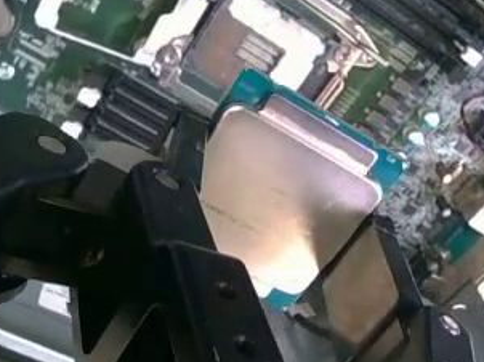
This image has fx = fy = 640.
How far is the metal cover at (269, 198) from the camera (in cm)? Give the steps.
Physical span ≈ 4.0 cm
Opposite edges: (207, 146), (336, 254)
Apparent span = √((336 - 207)² + (254 - 146)²) = 168 px
Distance = focal length · physical span / apparent span = 640 · 4.0 / 168 = 15.2 cm
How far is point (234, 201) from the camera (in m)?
0.144
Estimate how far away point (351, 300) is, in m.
0.142
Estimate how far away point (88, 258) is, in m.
0.104
